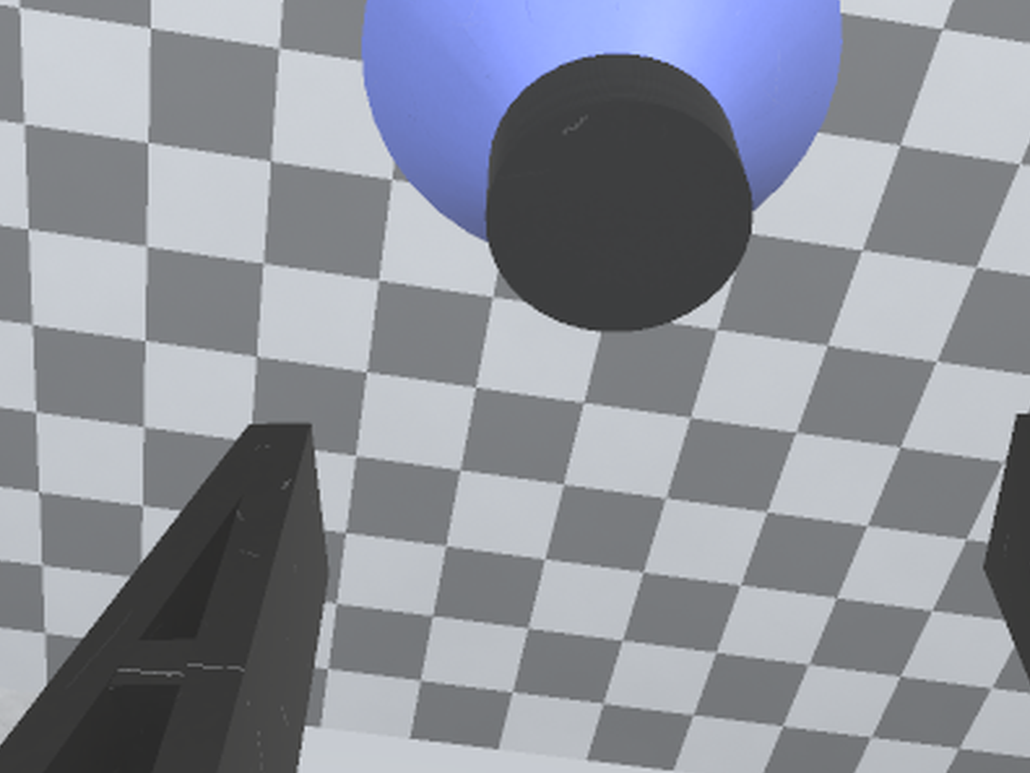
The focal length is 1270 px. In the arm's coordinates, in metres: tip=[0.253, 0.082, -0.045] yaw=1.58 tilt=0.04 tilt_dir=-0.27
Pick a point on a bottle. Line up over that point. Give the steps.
Bottle: at (599, 16)
Spot straight below the gripper: (620, 201)
Error right in the image ≈ -0.002 m
Error up in the image ≈ 0.014 m
Image right, in the arm's axes = (cos(yaw), sin(yaw)) = (cos(1.58), sin(1.58)) = (-0.009, 1.000)
Image up, in the arm's axes = (-sin(yaw), cos(yaw)) = (-1.000, -0.009)
Move = error right * image right + error up * image up = -0.002 * (-0.009, 1.000) + 0.014 * (-1.000, -0.009) = (-0.014, -0.002) m
Target = tip + move = (0.253, 0.082) + (-0.014, -0.002) = (0.239, 0.080) m
Distance to move = sqrt((-0.014)^2 + (-0.002)^2) = 0.014 m
Lined up already (within 0.02 m)? 0.014 < 0.02, so yes
